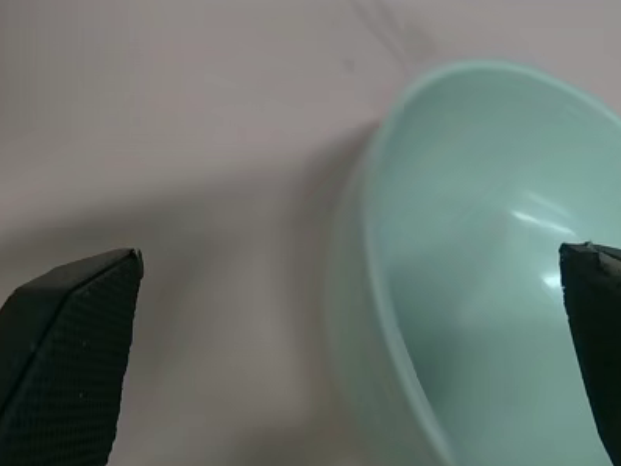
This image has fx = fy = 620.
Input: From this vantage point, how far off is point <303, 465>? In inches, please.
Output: approx. 5.9 inches
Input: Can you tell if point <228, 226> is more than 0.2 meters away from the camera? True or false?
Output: false
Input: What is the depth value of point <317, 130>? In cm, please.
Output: approx. 20.2 centimeters
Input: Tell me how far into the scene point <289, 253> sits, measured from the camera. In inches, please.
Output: approx. 6.9 inches
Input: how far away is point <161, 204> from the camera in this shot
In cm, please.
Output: approx. 16.4 centimeters
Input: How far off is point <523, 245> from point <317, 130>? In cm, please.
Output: approx. 8.2 centimeters
